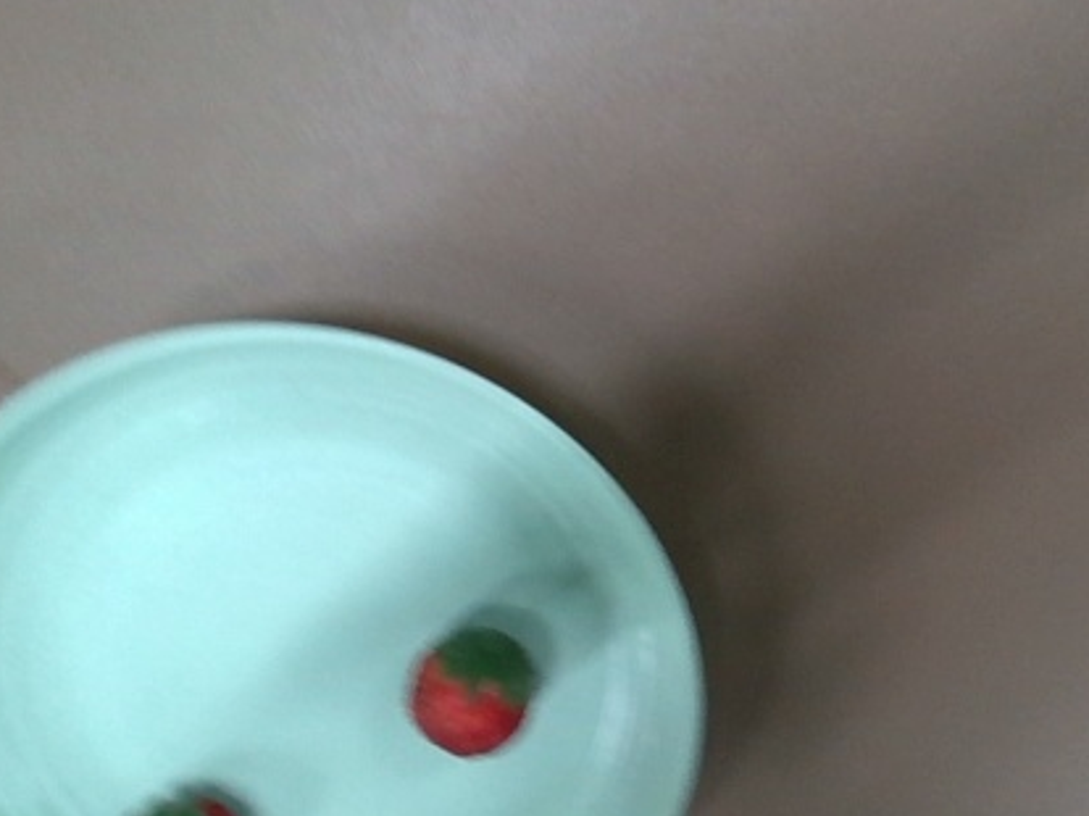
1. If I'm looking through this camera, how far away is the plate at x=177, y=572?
25.9 cm
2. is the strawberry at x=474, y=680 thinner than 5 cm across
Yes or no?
yes
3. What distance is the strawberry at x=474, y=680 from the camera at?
25.0 cm
